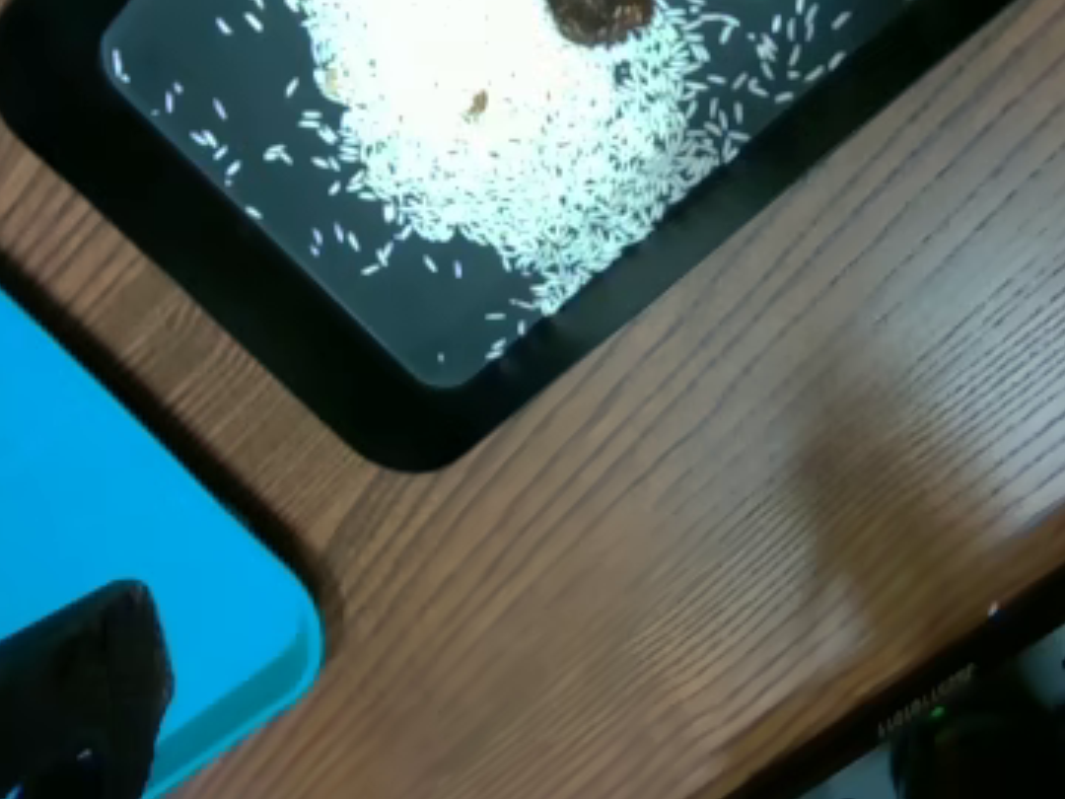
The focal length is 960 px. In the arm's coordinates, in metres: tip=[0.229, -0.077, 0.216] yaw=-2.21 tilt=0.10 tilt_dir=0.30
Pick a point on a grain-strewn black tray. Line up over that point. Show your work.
Grain-strewn black tray: at (368, 329)
Going straight down, the gripper lands at: (679, 139)
Gap right in the image ~ -0.108 m
Gap up in the image ~ -0.071 m
Image right, in the arm's axes = (cos(yaw), sin(yaw)) = (cos(-2.21), sin(-2.21)) = (-0.597, -0.803)
Image up, in the arm's axes = (-sin(yaw), cos(yaw)) = (0.803, -0.597)
Move = gap right * image right + gap up * image up = -0.108 * (-0.597, -0.803) + (-0.071) * (0.803, -0.597) = (0.007, 0.129) m
New position = tip + move = (0.229, -0.077) + (0.007, 0.129) = (0.236, 0.052) m
Distance to move = sqrt(0.007**2 + 0.129**2) = 0.129 m
Lined up before moving (within 0.02 m)? 0.129 >= 0.02, so no
